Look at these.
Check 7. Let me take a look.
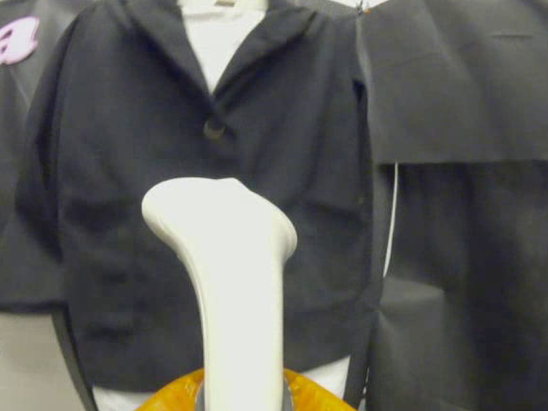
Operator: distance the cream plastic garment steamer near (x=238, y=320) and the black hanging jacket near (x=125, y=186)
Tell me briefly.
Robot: Estimated: 21.8 cm.
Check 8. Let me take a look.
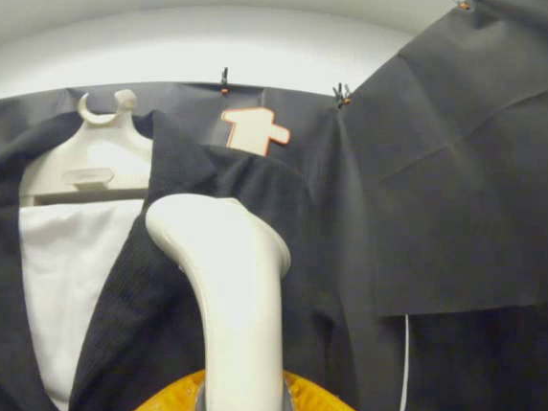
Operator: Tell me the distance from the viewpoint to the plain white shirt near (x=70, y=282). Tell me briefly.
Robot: Estimated at 17.1 cm.
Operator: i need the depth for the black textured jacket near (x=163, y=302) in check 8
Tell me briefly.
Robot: Somewhere near 17.2 cm.
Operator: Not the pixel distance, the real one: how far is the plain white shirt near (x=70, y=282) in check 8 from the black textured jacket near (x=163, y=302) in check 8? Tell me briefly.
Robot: Roughly 7.2 cm in a straight line.
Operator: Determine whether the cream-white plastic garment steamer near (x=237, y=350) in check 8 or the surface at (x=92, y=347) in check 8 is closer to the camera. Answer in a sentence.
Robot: The cream-white plastic garment steamer near (x=237, y=350) in check 8 is nearer.
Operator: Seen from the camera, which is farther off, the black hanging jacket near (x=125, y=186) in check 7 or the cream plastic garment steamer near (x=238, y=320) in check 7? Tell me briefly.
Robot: The black hanging jacket, I'd say.
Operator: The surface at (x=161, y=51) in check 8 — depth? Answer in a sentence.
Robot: It's about 87.2 cm away.
